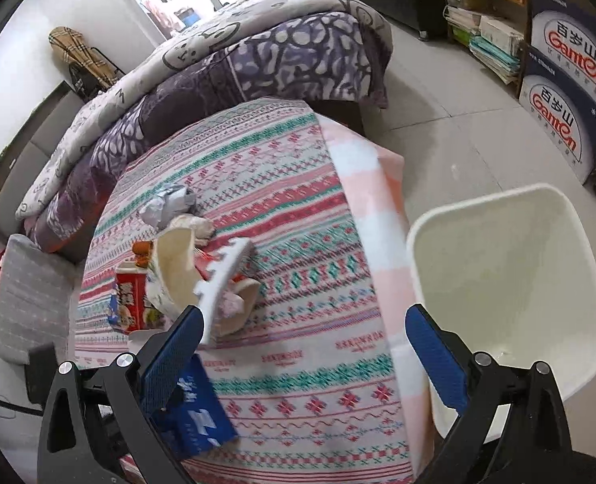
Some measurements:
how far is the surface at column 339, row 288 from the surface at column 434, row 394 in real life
0.127 m
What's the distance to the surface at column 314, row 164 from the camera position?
0.285 m
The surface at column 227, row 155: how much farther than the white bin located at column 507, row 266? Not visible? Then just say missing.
0.114 m
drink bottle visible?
no
